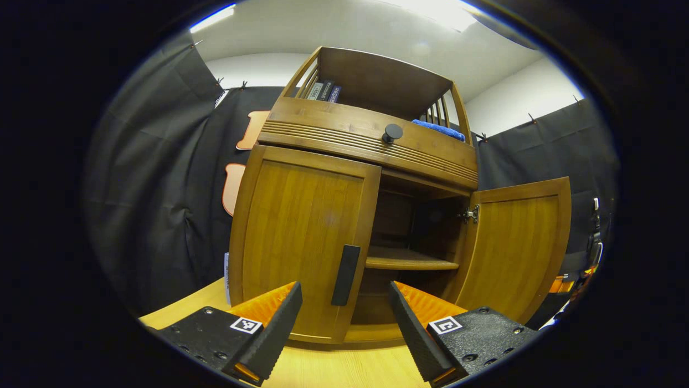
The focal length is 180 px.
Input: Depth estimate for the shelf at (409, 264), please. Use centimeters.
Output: 35.5 cm from the camera.
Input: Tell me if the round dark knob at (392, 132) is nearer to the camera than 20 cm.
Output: No.
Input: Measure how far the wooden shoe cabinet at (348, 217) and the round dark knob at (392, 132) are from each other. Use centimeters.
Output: It comes to 20.2 cm.
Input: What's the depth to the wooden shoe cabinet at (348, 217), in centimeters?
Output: I'd estimate 32.4 cm.
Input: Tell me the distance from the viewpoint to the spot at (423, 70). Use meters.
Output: Estimated at 0.476 m.
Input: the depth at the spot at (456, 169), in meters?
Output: That's 0.343 m.
